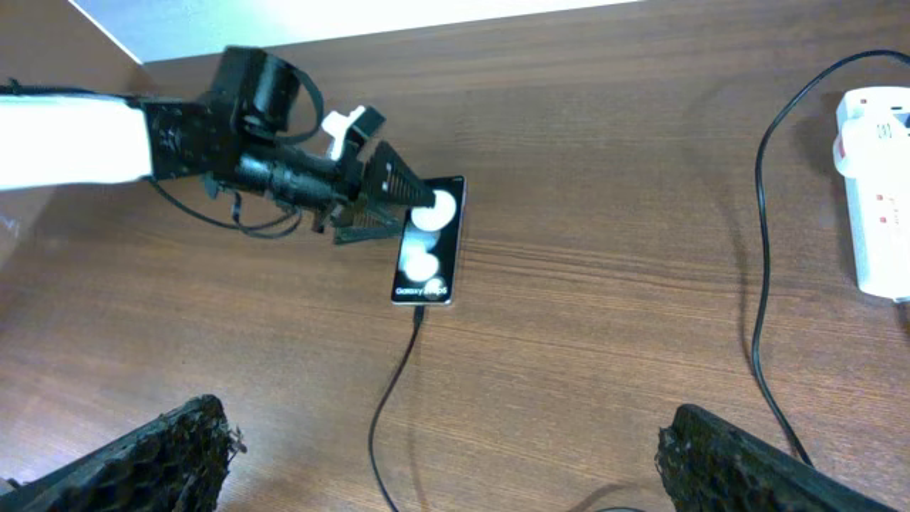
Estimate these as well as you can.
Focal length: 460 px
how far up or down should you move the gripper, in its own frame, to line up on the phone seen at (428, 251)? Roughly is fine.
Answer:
Down 14 centimeters.
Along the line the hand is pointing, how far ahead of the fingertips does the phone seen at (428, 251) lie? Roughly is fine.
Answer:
41 centimeters.
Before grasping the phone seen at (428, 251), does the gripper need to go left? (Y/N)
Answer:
Y.
